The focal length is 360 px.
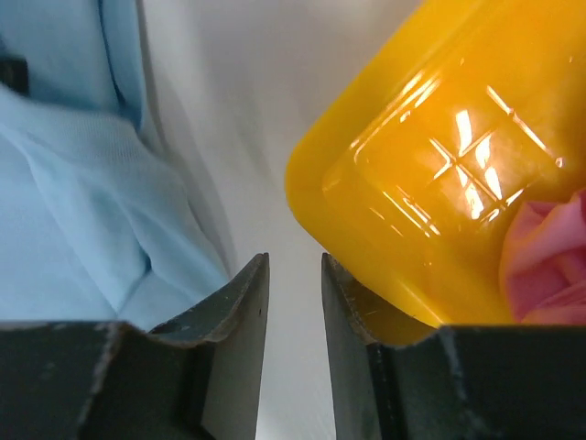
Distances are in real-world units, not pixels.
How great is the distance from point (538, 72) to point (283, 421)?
0.22 m

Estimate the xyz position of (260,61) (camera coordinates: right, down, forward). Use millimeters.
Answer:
(-16, -71, 158)

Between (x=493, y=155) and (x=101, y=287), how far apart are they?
199 millimetres

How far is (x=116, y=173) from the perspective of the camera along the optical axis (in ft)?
0.55

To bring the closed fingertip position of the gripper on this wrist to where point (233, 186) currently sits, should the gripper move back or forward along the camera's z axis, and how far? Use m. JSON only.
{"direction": "forward", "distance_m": 0.028}

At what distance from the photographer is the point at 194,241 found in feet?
0.59

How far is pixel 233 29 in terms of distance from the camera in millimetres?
156

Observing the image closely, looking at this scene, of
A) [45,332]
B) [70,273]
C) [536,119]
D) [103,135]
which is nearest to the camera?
[45,332]

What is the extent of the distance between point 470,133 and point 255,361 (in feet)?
0.37

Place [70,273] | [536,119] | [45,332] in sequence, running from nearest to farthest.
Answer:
[45,332] < [536,119] < [70,273]

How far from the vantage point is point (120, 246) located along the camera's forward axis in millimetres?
183

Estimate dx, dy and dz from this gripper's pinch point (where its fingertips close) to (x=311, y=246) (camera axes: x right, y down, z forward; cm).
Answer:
(0.8, -0.5, 2.9)

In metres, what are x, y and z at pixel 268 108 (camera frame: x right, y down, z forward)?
(-0.013, -0.052, 0.163)

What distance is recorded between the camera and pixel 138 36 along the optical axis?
0.540ft

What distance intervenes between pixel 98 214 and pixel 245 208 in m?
0.07

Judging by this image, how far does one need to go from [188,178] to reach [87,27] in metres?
0.08

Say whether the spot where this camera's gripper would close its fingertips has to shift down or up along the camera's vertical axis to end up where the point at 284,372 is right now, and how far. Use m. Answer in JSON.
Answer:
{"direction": "down", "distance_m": 0.070}

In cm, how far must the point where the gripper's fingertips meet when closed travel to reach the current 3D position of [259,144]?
5.9

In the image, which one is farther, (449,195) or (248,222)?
(248,222)

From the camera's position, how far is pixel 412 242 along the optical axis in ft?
0.49

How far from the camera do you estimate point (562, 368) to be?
32 millimetres

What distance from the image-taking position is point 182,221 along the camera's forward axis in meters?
0.18

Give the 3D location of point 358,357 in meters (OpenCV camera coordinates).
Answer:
(0.010, 0.022, 0.059)

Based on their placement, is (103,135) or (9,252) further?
(9,252)

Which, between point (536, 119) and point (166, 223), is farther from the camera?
point (166, 223)

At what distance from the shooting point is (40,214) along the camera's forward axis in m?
0.21
